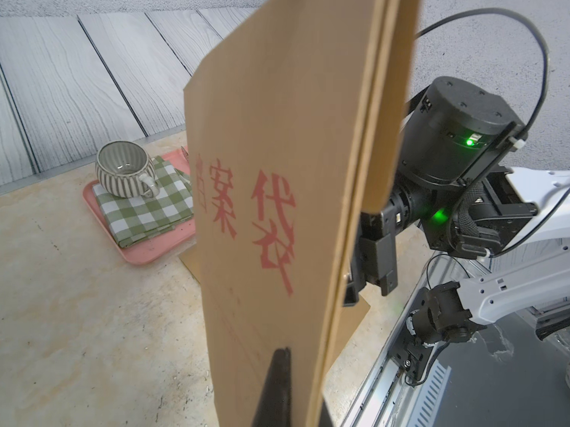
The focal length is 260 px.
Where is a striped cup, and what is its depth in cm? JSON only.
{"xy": [126, 173], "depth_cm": 52.1}
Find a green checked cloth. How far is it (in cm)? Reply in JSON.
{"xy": [138, 218], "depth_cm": 50.2}
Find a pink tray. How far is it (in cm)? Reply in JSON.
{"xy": [148, 250], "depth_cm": 48.6}
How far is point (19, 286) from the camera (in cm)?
40.2
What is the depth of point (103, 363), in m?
0.377
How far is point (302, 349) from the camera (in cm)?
7.7
